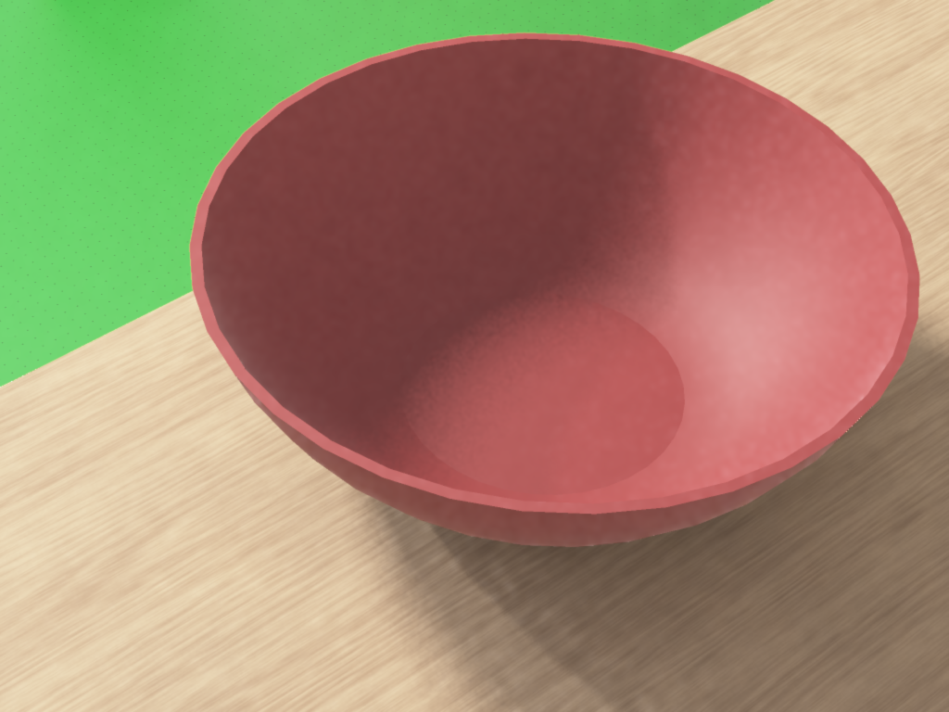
**dist the bowl at (553, 284) to the spot at (939, 108), in centimeters? Format: JSON**
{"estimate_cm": 16.3}

**camera to the bowl at (553, 284) distance pls
Use centimeters. Format: JSON**
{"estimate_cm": 54.5}

**i need the depth for the spot at (736, 641)
Use centimeters. Format: JSON**
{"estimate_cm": 46.1}

**From the camera, how far is the spot at (939, 108), in centimeters? Format: JSON**
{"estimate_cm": 62.2}

**i need the depth for the spot at (573, 531)
Use centimeters. Format: JSON**
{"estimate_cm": 42.4}

**Tell me the distance between the spot at (381, 103) and the spot at (573, 531). Use centimeters. Format: JSON**
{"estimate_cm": 16.5}

**Relative to the camera, is the spot at (223, 251) nearer than the spot at (551, 20)? Format: JSON**
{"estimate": true}

